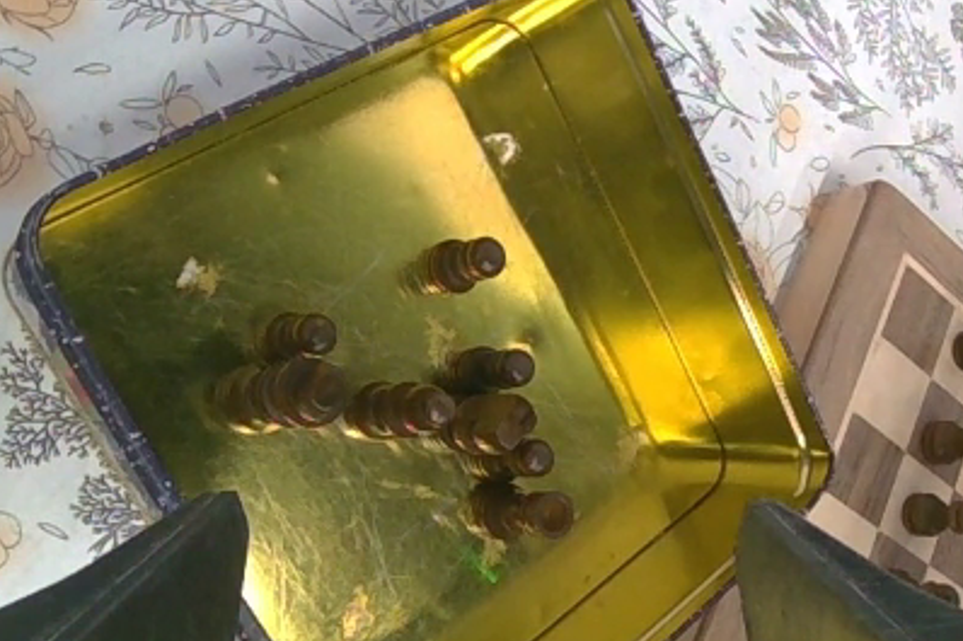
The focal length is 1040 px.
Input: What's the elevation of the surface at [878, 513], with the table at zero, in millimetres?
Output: 23
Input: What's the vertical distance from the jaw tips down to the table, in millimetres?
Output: 144
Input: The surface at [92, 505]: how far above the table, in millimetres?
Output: 0
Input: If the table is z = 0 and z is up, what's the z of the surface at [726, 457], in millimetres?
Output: 20
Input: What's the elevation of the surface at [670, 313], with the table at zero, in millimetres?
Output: 23
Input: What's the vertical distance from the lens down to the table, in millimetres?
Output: 275
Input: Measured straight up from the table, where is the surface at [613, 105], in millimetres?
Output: 39
